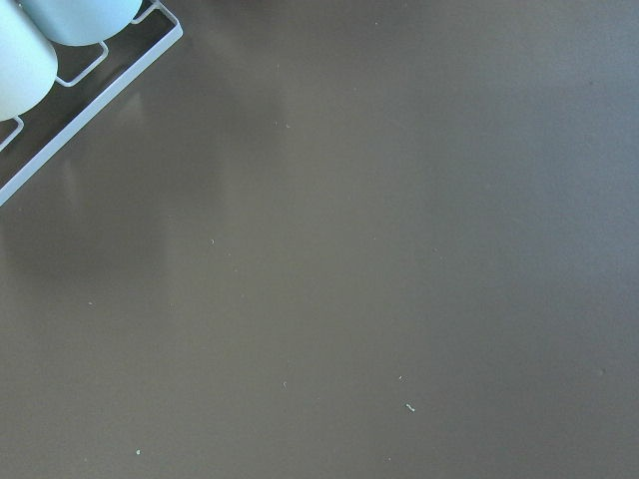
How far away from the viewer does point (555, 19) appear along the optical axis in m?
0.40

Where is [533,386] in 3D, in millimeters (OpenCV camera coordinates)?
(167, 113, 364)

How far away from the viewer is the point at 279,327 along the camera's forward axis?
357 mm

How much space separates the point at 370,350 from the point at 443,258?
0.305 feet

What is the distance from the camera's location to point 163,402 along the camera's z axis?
34.6 cm

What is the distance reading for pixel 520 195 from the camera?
0.38 m

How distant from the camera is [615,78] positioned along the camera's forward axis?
1.307ft

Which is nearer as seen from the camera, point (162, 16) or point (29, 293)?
point (29, 293)

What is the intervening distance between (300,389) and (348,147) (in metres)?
0.19

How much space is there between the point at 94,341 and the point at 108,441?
0.07 metres

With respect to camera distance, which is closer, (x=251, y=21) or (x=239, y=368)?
(x=239, y=368)

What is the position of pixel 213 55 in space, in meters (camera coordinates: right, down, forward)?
(-0.087, -0.152, 0.378)

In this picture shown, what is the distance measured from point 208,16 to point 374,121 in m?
0.16

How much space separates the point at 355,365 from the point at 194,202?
0.18 meters

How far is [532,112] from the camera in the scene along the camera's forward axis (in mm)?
390

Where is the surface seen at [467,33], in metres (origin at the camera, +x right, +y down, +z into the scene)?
(0.126, -0.178, 0.395)

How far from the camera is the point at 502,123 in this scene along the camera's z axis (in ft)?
1.27

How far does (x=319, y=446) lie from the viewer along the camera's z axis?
0.35 m

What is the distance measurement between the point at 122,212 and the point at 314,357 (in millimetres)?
186

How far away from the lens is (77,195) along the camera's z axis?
359 mm
